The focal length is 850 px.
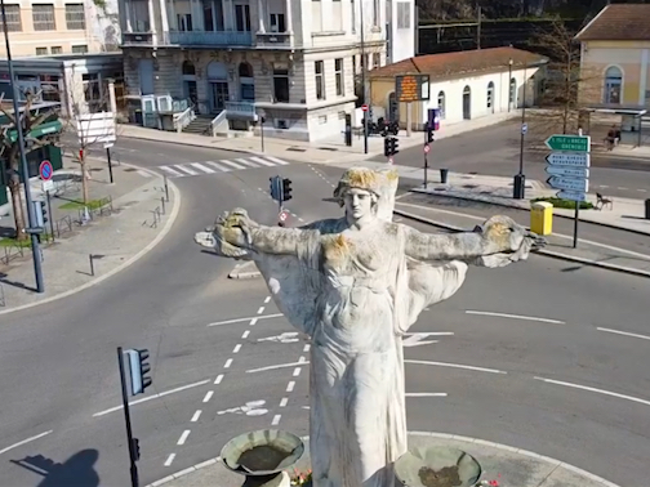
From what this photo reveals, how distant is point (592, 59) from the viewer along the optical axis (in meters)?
61.2

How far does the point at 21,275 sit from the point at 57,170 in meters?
17.6

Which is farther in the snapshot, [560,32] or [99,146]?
[99,146]

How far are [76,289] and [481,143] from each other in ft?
101

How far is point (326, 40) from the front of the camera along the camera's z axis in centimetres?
5370

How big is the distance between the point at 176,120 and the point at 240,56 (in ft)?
20.8

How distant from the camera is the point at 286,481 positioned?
12.6 m

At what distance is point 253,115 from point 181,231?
24.0 metres

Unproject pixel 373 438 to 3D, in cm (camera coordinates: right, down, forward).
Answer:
(47, 190, 830)

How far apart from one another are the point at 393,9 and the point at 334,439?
60.0 metres

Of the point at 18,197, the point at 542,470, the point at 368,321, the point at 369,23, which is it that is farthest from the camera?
the point at 369,23

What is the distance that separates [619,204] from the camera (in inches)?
1362

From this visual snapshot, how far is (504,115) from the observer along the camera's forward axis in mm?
61288

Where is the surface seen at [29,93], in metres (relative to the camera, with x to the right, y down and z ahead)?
(-11.63, -5.91, 33.80)

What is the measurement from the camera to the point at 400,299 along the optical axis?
8440 millimetres

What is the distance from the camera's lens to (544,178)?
132 feet

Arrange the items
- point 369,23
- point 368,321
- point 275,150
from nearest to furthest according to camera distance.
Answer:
point 368,321, point 275,150, point 369,23

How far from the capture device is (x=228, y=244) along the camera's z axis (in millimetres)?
8630

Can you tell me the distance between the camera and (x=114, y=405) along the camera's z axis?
59.8 feet

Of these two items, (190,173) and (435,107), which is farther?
(435,107)

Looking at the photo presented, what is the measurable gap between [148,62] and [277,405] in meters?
46.9

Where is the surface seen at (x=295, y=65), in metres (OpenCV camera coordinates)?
(-1.78, -11.01, 52.64)

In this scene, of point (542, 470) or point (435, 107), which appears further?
point (435, 107)
